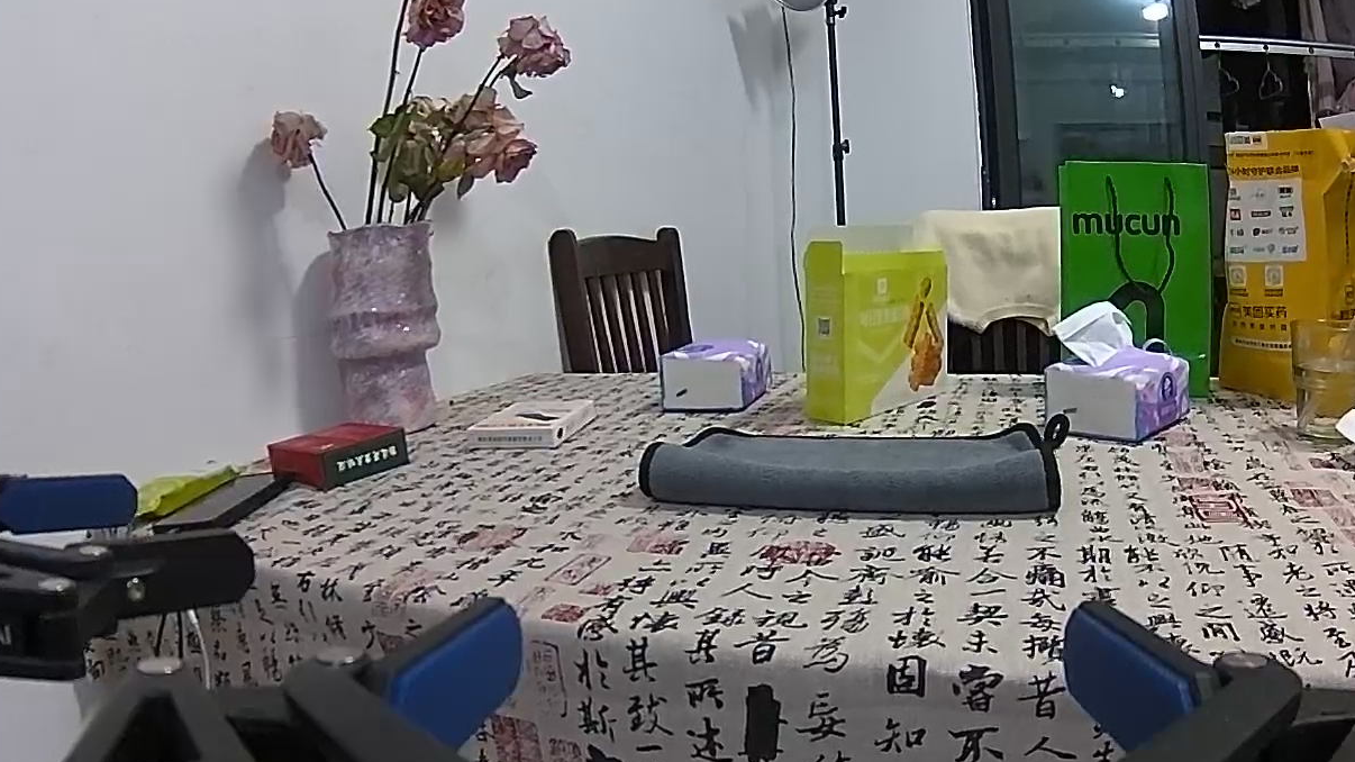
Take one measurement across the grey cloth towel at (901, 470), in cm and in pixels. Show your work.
Actual size ~ 29.2 cm
Edges: (639, 477), (1056, 466)
Size in the image = sqrt((1056 - 639)**2 + (477 - 466)**2) = 417 px
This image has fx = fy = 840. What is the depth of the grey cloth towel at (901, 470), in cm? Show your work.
Depth = focal length * actual size / size in the image = 840 * 29.2 / 417 = 58.8 cm
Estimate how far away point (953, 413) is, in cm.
87.6
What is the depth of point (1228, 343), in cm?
89.7
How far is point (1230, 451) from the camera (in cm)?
65.4
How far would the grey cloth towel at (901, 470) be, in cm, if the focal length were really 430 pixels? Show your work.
Depth = focal length * actual size / size in the image = 430 * 29.2 / 417 = 30.1 cm
